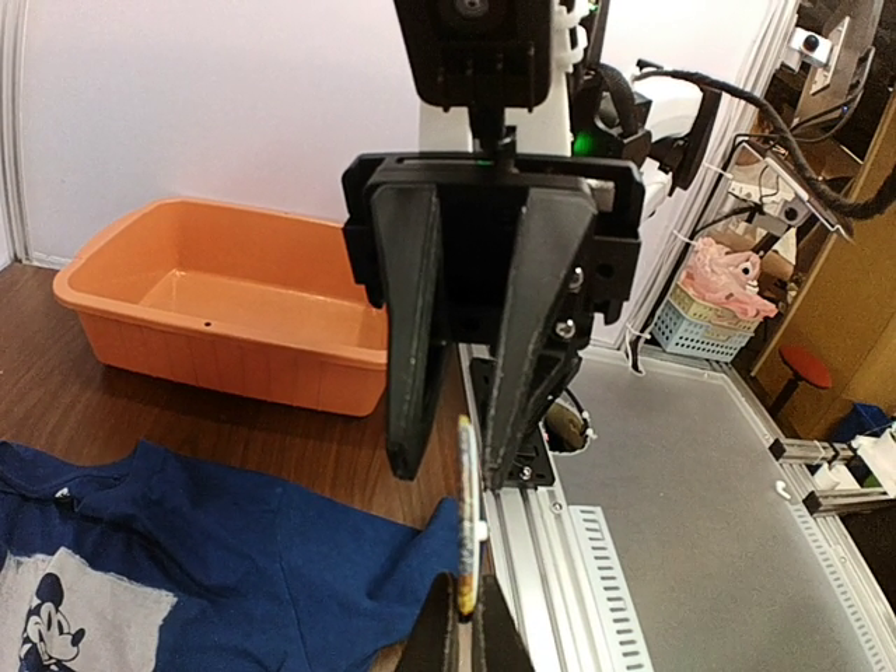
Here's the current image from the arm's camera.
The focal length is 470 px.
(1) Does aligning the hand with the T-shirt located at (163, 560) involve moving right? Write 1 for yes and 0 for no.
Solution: 0
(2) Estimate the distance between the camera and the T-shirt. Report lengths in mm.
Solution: Approximately 275 mm
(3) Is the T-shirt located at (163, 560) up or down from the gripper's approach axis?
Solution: Down
